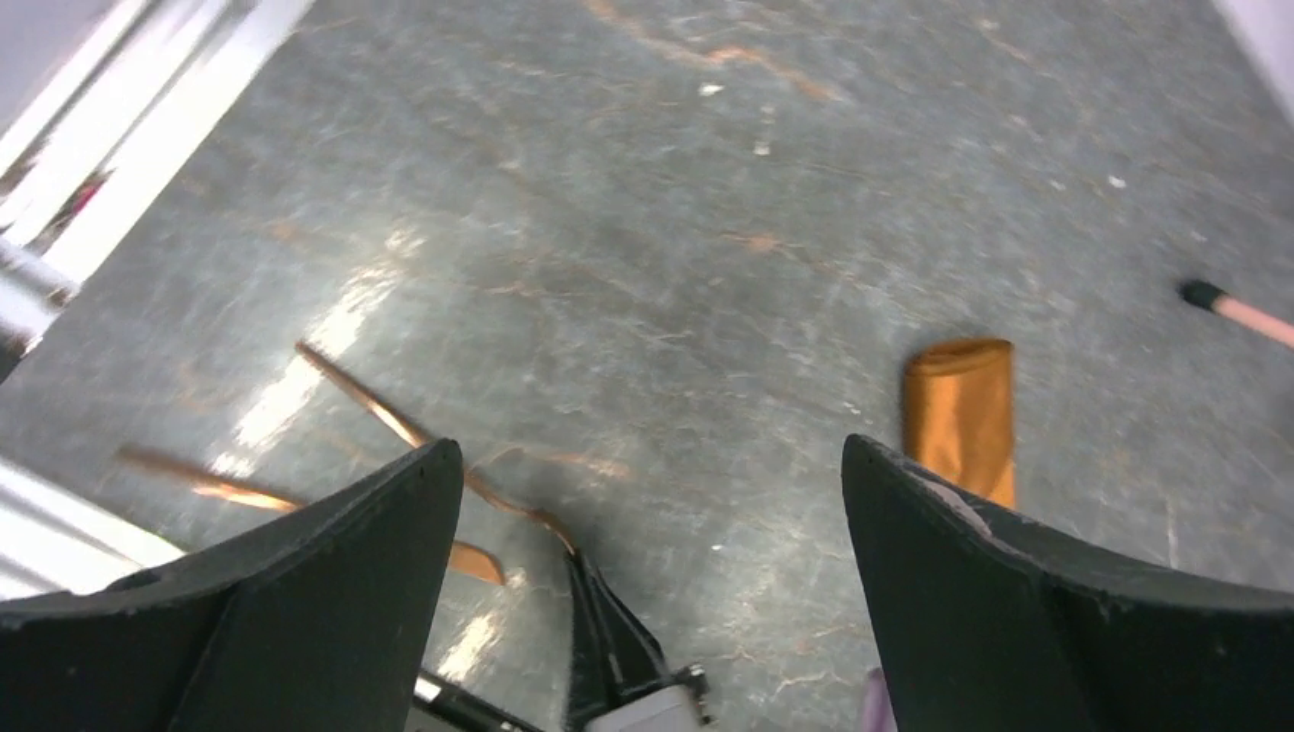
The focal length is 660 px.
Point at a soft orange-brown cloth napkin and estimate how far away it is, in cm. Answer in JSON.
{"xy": [959, 426], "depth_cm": 44.5}
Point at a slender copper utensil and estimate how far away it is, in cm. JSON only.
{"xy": [473, 563], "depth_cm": 39.4}
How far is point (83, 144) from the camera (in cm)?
31.7
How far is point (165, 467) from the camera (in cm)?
34.1
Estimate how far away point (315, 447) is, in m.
0.360
